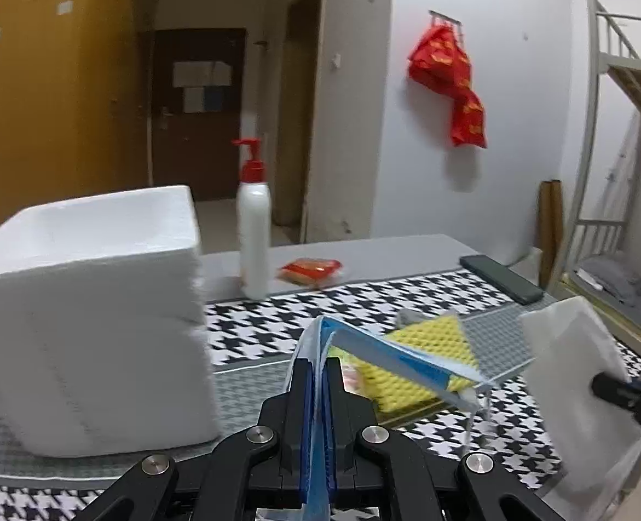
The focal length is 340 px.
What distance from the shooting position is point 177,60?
117.66 inches

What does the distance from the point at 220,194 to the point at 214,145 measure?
1.922ft

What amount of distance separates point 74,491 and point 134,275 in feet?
0.594

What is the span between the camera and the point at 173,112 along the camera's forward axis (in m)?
3.222

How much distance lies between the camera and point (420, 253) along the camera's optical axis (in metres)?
0.623

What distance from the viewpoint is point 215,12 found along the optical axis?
289.4 cm

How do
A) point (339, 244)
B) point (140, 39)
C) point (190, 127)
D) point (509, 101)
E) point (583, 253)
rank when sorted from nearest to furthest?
point (339, 244) → point (583, 253) → point (509, 101) → point (140, 39) → point (190, 127)

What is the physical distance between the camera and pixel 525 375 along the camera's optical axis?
22.5 centimetres

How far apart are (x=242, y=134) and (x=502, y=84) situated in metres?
2.888

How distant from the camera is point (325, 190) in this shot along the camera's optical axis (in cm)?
200.7

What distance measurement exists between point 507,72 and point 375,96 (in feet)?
2.869

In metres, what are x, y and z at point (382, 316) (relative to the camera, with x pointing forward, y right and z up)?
(0.414, 0.078, -0.070)

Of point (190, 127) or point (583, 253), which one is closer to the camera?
point (583, 253)

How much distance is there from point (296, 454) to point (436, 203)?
1.706m

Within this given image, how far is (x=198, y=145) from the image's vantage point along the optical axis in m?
3.479

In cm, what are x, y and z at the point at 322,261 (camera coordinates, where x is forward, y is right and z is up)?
(49.1, 0.3, -0.1)

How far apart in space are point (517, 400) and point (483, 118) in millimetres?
1544

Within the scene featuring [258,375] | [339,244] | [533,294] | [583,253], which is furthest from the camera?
[583,253]

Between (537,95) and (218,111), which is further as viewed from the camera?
(218,111)

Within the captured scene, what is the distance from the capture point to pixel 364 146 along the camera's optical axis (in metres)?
1.540

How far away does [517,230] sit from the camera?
1.992 metres

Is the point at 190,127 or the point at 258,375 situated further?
the point at 190,127

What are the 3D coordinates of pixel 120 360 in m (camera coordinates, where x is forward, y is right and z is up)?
(0.167, -0.118, -0.058)
